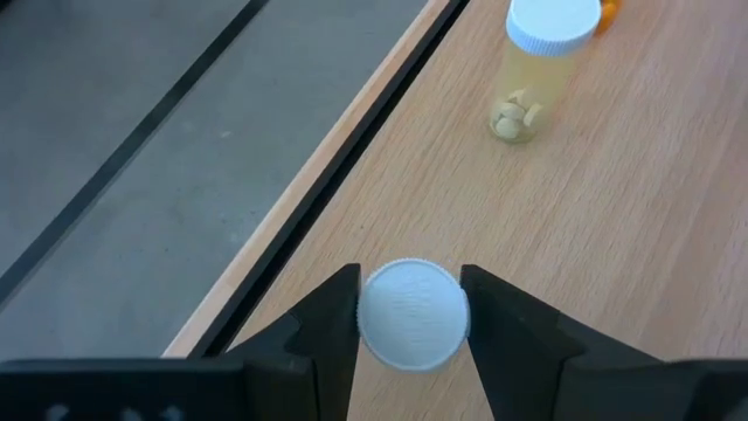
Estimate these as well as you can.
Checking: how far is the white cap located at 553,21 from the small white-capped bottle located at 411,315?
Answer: 9.5 cm
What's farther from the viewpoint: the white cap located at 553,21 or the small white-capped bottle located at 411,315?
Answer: the white cap
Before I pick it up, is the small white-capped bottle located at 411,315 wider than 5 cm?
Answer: no
